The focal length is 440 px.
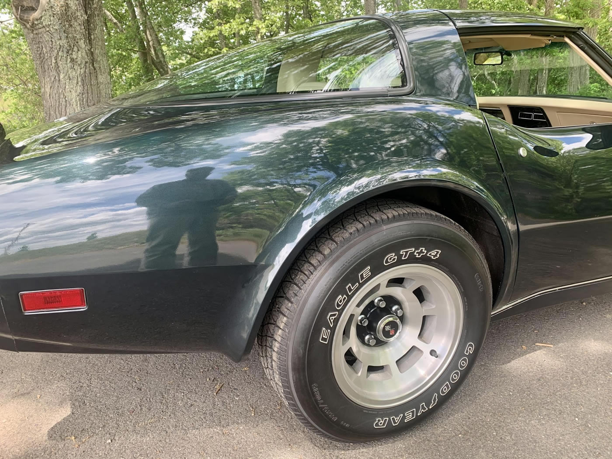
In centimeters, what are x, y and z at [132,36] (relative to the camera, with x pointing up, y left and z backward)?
(579, 520, -1312)

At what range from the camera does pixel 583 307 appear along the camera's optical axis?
102 inches

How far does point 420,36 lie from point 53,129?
148 centimetres

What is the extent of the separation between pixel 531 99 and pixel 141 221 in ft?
9.16

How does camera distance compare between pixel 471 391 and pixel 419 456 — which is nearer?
pixel 419 456

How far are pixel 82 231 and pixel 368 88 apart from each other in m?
1.12

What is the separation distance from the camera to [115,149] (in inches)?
51.4

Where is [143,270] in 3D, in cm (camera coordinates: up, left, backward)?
(-12, 46, -125)

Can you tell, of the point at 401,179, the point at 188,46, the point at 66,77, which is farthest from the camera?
the point at 188,46

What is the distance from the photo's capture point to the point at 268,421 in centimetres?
176

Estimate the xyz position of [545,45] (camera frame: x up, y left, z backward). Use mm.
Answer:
(1028, -1336, -2445)

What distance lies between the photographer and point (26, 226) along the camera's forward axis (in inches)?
46.3

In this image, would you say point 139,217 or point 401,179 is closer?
point 139,217

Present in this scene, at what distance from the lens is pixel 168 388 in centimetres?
197

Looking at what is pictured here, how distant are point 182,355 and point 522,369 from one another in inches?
64.3

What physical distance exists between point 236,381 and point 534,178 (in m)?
1.54

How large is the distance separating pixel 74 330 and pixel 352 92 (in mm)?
1251

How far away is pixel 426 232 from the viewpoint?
1.51 meters

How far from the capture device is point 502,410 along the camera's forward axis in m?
1.77

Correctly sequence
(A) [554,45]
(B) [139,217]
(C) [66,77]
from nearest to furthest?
(B) [139,217] < (A) [554,45] < (C) [66,77]

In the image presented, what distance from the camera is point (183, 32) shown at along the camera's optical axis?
15.0 metres

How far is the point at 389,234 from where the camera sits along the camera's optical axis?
1448mm
